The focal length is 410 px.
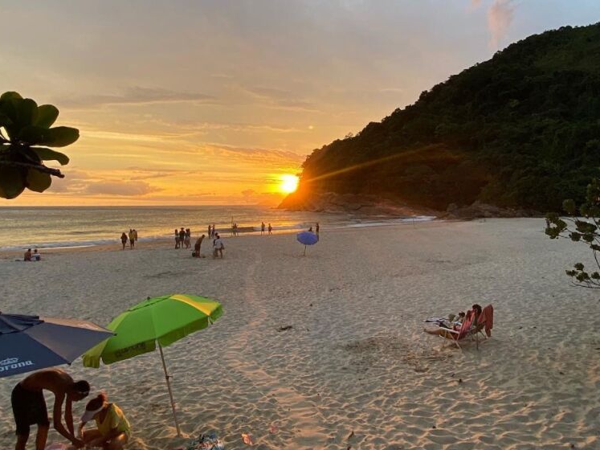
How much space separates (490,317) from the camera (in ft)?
26.2

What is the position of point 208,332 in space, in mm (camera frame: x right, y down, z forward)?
(-2167, 2543, 9758)

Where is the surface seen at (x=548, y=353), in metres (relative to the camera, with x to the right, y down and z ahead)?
(4.48, 2.32, 7.38)

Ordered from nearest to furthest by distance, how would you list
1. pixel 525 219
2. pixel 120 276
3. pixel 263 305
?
pixel 263 305, pixel 120 276, pixel 525 219

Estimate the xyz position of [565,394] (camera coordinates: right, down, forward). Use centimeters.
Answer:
(379, 242, 584)

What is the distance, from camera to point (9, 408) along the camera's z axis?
6.30 m

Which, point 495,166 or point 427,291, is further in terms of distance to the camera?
point 495,166

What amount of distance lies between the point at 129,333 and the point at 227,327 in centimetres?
571

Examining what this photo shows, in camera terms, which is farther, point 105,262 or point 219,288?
point 105,262

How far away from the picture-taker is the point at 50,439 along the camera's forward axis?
211 inches

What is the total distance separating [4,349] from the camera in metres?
3.55

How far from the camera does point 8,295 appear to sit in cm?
1464

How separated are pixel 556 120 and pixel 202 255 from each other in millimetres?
78966

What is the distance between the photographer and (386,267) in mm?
18577

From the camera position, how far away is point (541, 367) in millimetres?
6830

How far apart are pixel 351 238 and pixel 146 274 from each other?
19668 millimetres

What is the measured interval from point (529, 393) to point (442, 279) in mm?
9430

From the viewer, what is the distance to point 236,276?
17.5 m

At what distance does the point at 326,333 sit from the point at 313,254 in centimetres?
1480

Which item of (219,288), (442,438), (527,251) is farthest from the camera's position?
(527,251)

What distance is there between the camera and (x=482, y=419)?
532 cm

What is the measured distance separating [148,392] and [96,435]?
6.15ft

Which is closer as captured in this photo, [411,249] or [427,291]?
[427,291]
